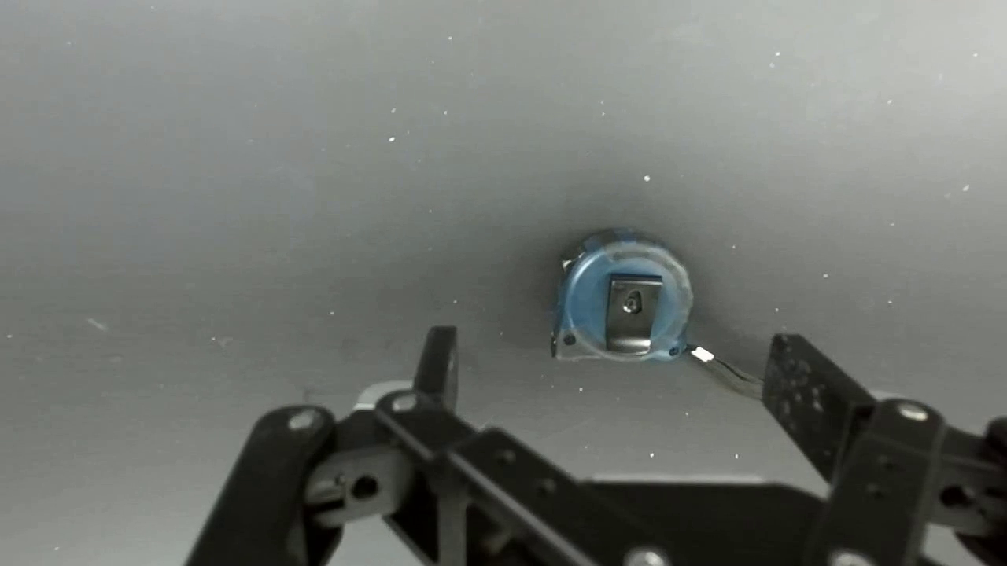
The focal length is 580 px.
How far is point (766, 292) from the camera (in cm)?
28.4
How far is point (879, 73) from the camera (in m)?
0.25
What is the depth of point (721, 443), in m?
0.31
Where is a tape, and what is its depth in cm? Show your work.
Position in the image: (589, 297)
Edge pixels: (557, 293), (691, 297)
Size in pixels = sqrt((691 - 557)**2 + (297 - 293)**2) = 134 px
True size ~ 5.9 cm
Depth = focal length * true size / size in pixels = 580 * 5.9 / 134 = 25.5 cm
